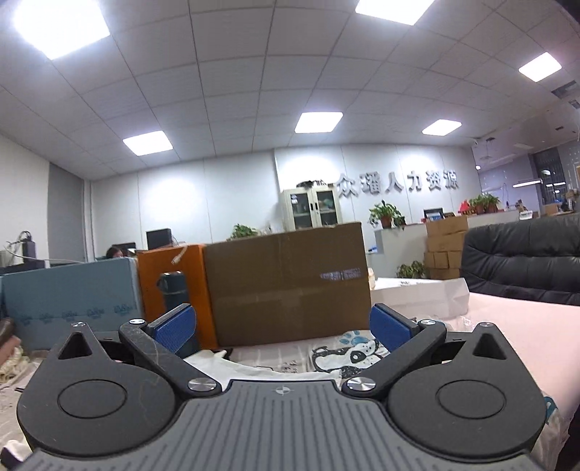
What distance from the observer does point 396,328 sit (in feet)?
0.316

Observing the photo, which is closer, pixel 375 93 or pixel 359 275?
pixel 359 275

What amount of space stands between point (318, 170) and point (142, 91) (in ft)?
9.953

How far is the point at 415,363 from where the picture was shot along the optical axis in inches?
2.49

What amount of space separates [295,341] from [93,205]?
183.29 inches

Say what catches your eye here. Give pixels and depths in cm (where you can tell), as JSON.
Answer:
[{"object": "black chair", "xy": [526, 261]}, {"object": "dark blue bottle", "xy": [174, 290], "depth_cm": 60.0}, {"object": "large brown cardboard box", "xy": [290, 283], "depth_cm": 68.3}]

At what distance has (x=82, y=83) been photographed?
1.599 metres

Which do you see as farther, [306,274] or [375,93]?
[375,93]

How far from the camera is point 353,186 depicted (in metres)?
4.410

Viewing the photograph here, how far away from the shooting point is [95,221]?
3818mm

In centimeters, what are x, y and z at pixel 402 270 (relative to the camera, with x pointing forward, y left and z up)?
(296.8, -144.2, -34.9)

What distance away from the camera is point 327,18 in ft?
5.047

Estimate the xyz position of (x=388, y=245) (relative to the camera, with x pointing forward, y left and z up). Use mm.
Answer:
(2962, -1240, -42)

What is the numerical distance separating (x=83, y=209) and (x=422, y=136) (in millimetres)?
6095

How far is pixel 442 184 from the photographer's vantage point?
4.598 metres

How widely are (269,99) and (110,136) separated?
2.025 metres

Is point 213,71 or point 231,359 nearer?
point 231,359

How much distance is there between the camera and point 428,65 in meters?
2.124
